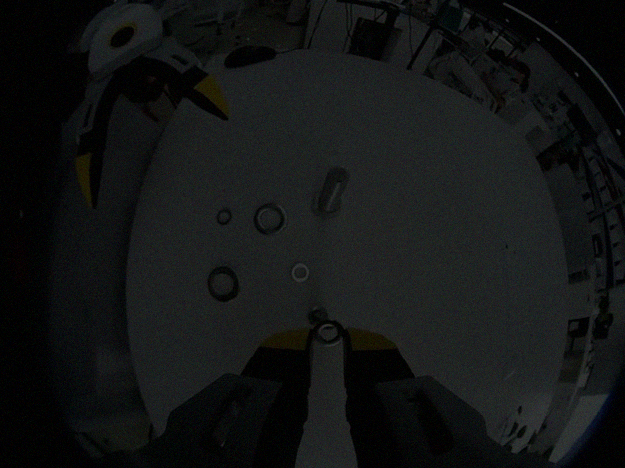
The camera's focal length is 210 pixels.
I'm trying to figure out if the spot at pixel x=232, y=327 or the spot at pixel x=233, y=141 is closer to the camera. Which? The spot at pixel x=232, y=327.
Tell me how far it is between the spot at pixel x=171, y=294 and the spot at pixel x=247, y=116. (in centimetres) About 25.4 centimetres.
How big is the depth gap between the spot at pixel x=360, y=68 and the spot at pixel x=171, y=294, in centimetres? About 15.5 centimetres.
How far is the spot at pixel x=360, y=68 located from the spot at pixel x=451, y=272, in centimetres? About 43.3 centimetres.
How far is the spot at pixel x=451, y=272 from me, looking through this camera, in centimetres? About 22.8 centimetres.
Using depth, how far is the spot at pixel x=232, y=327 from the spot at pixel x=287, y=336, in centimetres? About 11.6 centimetres.
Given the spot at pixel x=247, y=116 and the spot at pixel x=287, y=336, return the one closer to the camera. The spot at pixel x=287, y=336.
